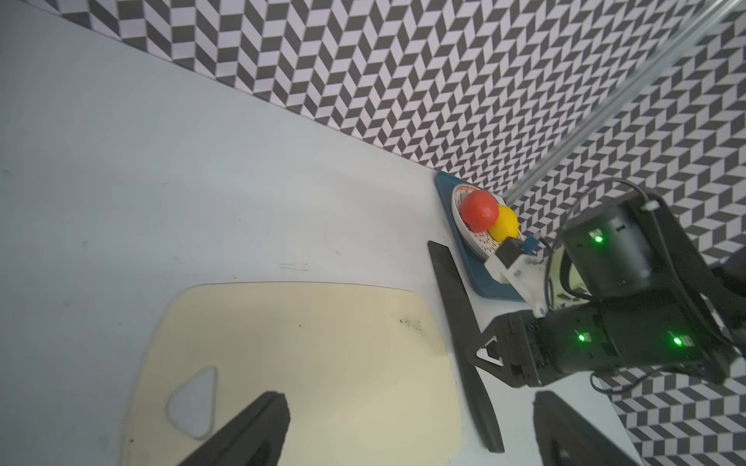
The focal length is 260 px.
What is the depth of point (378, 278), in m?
0.369
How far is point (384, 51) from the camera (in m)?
0.434
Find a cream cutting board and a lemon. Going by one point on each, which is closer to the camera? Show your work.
Cream cutting board: pixel (338, 345), depth: about 28.4 cm
Lemon: pixel (503, 228), depth: about 56.4 cm
Compare the depths: 28.4 < 56.4
Closer: cream cutting board
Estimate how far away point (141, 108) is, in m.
0.312
